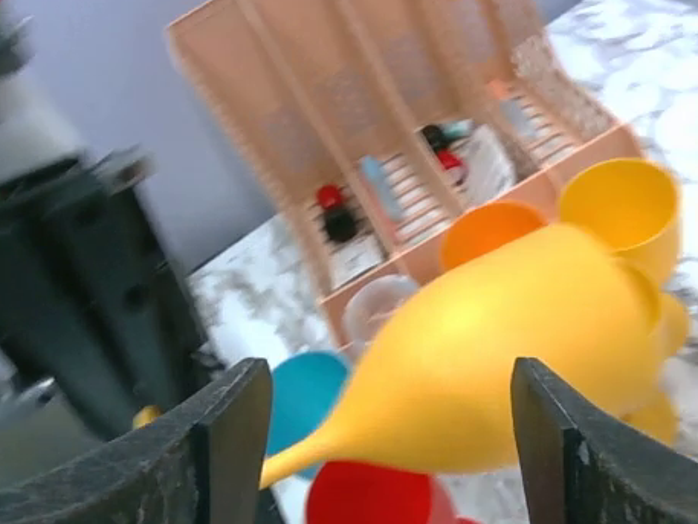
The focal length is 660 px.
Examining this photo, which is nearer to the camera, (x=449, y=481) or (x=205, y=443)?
(x=205, y=443)

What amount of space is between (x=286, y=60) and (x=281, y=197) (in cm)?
14.9

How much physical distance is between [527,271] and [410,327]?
0.150 ft

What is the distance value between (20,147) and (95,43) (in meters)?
0.56

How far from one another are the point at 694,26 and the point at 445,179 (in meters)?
0.39

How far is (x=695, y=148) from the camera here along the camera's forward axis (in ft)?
2.11

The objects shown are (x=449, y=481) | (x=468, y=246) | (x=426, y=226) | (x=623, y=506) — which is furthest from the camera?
(x=426, y=226)

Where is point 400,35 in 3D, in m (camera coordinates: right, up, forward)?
(0.060, 0.253, 0.749)

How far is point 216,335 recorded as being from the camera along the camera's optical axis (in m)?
0.79

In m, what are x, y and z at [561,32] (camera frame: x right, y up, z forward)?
(0.281, 0.302, 0.859)

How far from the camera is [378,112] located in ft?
2.64

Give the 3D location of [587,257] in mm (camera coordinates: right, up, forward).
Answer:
(85, 2, 228)

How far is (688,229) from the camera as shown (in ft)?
1.94

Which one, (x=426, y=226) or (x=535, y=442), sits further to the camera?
(x=426, y=226)

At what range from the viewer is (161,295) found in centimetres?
26.9

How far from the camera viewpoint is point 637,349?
8.78 inches

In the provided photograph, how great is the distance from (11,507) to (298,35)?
69.7 centimetres

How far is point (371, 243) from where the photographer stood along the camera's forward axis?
2.283 feet

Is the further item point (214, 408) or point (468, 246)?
point (468, 246)

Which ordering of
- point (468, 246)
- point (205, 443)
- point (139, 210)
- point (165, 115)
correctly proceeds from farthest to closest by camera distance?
point (165, 115) > point (468, 246) > point (139, 210) > point (205, 443)

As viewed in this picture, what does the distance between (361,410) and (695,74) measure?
2.192 feet

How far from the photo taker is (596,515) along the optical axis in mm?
75

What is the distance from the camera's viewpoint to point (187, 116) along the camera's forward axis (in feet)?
2.67
